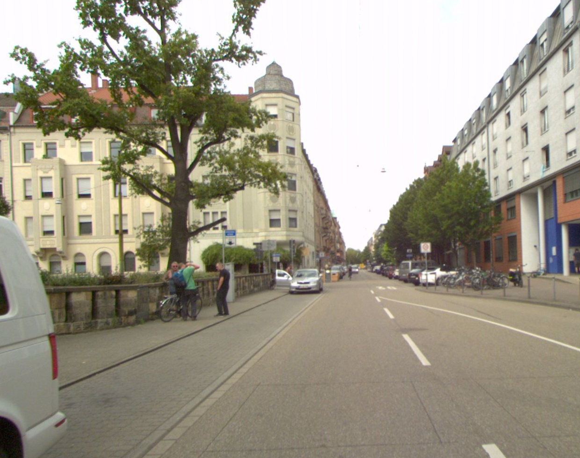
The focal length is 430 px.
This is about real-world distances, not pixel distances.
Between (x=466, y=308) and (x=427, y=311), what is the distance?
1.57 m

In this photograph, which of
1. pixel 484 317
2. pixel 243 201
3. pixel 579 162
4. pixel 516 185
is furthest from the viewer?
pixel 243 201

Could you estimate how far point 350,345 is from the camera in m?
8.83

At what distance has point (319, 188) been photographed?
74.7 m

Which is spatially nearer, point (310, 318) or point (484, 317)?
point (484, 317)

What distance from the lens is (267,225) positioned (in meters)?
43.0

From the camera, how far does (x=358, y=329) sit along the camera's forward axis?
10831mm

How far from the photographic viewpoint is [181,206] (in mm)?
28237

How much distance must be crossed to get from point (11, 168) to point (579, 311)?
50963 millimetres

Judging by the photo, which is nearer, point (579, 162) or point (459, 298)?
point (459, 298)

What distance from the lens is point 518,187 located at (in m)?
32.9

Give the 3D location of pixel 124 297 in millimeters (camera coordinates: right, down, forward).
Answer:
(-3983, 1784, 11808)

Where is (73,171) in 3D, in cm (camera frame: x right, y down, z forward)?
(-1986, -530, 4716)

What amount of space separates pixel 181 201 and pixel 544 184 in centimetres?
2571

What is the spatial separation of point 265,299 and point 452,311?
10749 mm

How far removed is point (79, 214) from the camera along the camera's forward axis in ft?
153

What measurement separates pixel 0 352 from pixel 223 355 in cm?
575

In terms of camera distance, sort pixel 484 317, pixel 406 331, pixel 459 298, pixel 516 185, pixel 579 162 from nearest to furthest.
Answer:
pixel 406 331, pixel 484 317, pixel 459 298, pixel 579 162, pixel 516 185

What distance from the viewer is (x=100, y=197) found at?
1829 inches

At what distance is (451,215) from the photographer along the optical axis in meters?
36.0

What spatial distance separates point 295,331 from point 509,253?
32042 mm

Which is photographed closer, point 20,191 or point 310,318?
point 310,318

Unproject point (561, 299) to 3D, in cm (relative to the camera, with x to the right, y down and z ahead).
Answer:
(999, 252, 1378)
